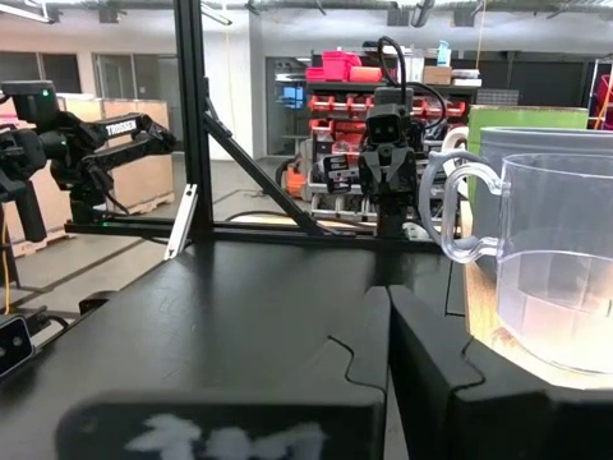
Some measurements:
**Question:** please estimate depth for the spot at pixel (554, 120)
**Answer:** approximately 11.1 inches

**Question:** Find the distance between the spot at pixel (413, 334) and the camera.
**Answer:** approximately 2.9 inches

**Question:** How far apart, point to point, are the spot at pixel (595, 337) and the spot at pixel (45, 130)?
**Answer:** approximately 32.6 inches

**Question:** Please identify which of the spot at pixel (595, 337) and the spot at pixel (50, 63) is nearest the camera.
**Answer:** the spot at pixel (595, 337)

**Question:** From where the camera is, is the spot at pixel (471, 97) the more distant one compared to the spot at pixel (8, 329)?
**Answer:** yes

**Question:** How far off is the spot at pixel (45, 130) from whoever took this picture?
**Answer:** approximately 29.1 inches

